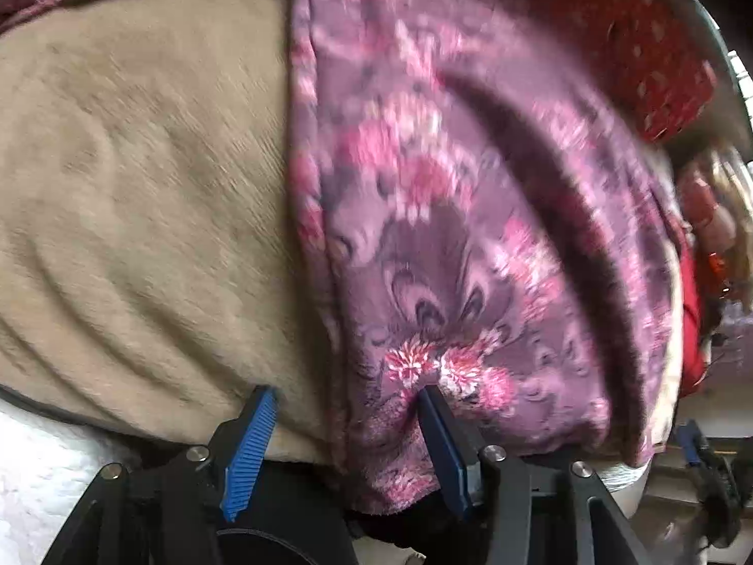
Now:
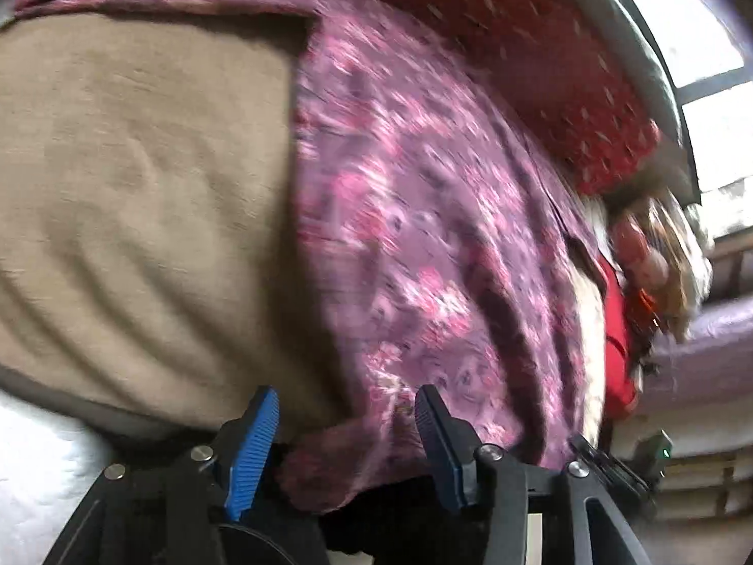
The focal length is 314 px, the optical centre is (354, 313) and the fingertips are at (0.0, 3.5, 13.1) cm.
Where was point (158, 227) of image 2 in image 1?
[113, 207]
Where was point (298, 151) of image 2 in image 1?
[294, 89]
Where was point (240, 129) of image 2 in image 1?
[214, 75]
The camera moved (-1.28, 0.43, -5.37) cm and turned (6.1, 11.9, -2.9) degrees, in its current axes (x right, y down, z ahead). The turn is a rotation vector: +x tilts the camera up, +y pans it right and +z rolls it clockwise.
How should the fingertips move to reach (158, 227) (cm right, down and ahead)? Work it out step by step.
In image 1: (113, 207)
Lens distortion: too large to triangulate
Depth by eye ≈ 12.5 cm
Right of the camera ≈ -9.4 cm
Down from the camera ≈ -4.1 cm
Offset = (right, down, depth) - fingertips = (-9.4, -4.1, 12.5) - (0.0, 3.5, 13.1) = (-9.4, -7.6, -0.6) cm
Would closing now pinch that exact spot? no
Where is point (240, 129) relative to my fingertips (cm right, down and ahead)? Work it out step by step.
In image 1: (214, 75)
Lens distortion: too large to triangulate
Depth by eye ≈ 14.7 cm
Right of the camera ≈ -6.5 cm
Down from the camera ≈ -10.4 cm
Offset = (right, down, depth) - fingertips = (-6.5, -10.4, 14.7) - (0.0, 3.5, 13.1) = (-6.5, -13.9, 1.6) cm
Would closing now pinch that exact spot? no
